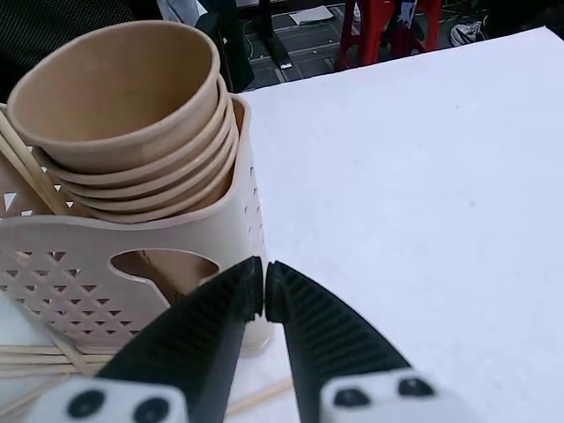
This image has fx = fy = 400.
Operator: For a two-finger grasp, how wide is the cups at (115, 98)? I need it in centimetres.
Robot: approx. 7.0cm
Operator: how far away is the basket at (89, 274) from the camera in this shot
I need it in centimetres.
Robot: approx. 19.1cm
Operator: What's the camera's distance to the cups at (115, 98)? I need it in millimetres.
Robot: approx. 173mm
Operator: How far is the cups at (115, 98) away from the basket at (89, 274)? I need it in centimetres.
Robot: approx. 8.3cm
